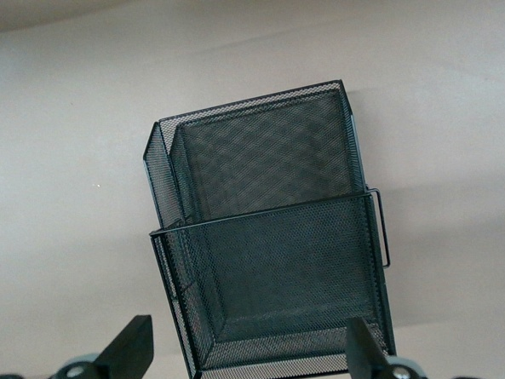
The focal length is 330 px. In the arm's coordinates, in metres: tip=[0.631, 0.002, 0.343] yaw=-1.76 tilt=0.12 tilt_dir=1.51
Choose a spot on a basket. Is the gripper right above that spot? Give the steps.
Basket: pixel (267, 243)
Going straight down, the gripper lands at: (291, 215)
Offset right in the picture ≈ -0.036 m
Offset up in the picture ≈ -0.044 m
Picture right, in the arm's axes = (cos(yaw), sin(yaw)) = (cos(-1.76), sin(-1.76)) = (-0.188, -0.982)
Picture up, in the arm's axes = (-sin(yaw), cos(yaw)) = (0.982, -0.188)
Move = offset right × picture right + offset up × picture up = -0.036 × (-0.188, -0.982) + (-0.044) × (0.982, -0.188) = (-0.036, 0.044) m
Goal = tip + move = (0.631, 0.002) + (-0.036, 0.044) = (0.595, 0.046) m
Length of the move = √((-0.036)² + 0.044²) = 0.057 m
Lined up (within 0.02 m)? 0.057 ≥ 0.02, so no
